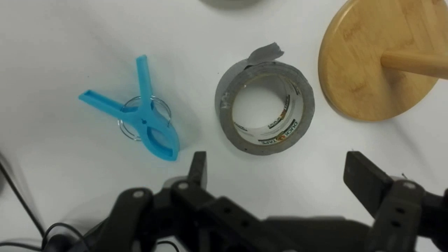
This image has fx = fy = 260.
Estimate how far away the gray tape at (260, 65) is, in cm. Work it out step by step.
True span: about 9.8 cm
Opposite edges: (223, 131), (304, 77)
Apparent span = sqrt((304 - 223)^2 + (131 - 77)^2) = 97 px
Distance = focal length * true span / apparent span = 260 * 9.8 / 97 = 26.3 cm
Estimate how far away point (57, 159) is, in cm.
30.5
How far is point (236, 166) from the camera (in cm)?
34.3
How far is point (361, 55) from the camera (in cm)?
29.7
